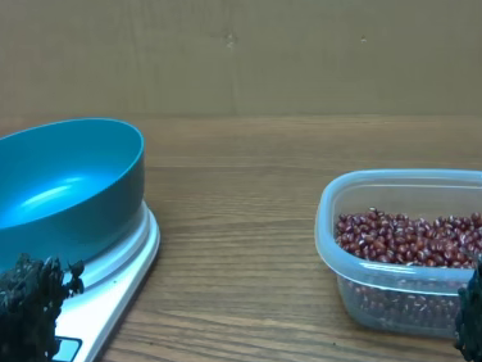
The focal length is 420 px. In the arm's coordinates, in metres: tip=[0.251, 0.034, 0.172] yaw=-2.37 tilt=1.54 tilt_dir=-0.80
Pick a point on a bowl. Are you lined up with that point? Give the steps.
Bowl: at (39, 197)
Where the gripper would land if lowered vertically: below the image
Offset right in the image ≈ -0.229 m
Offset up in the image ≈ 0.255 m
Image right, in the arm's axes = (cos(yaw), sin(yaw)) = (cos(-2.37), sin(-2.37)) = (-0.717, -0.697)
Image up, in the arm's axes = (-sin(yaw), cos(yaw)) = (0.697, -0.717)
Move = offset right × image right + offset up × image up = -0.229 × (-0.717, -0.697) + 0.255 × (0.697, -0.717) = (0.342, -0.023) m
Target = tip + move = (0.251, 0.034) + (0.342, -0.023) = (0.593, 0.011) m
Distance to move = √(0.342² + (-0.023)²) = 0.343 m
Lined up (within 0.02 m)? 0.343 ≥ 0.02, so no
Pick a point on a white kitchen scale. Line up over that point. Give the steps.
White kitchen scale: at (116, 270)
Where the gripper would land if lowered vertically: below the image
Offset right in the image ≈ -0.131 m
Offset up in the image ≈ 0.174 m
Image right, in the arm's axes = (cos(yaw), sin(yaw)) = (cos(-2.37), sin(-2.37)) = (-0.717, -0.697)
Image up, in the arm's axes = (-sin(yaw), cos(yaw)) = (0.697, -0.717)
Move = offset right × image right + offset up × image up = -0.131 × (-0.717, -0.697) + 0.174 × (0.697, -0.717) = (0.215, -0.033) m
Target = tip + move = (0.251, 0.034) + (0.215, -0.033) = (0.466, 0.001) m
Distance to move = √(0.215² + (-0.033)²) = 0.218 m
Already lined up (within 0.02 m)? 0.218 ≥ 0.02, so no
